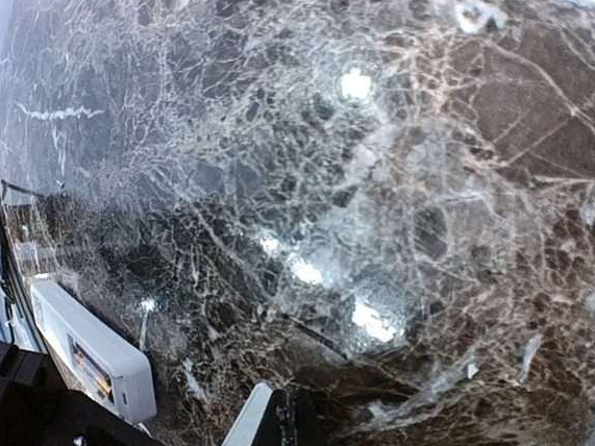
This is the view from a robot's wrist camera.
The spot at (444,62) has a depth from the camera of 2.6 inches.
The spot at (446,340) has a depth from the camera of 2.8 inches.
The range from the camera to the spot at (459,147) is 2.6 inches.
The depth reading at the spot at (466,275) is 2.7 inches.
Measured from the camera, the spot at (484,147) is 2.5 inches away.
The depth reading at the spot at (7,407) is 3.3 inches.
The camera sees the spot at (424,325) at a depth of 2.9 inches.
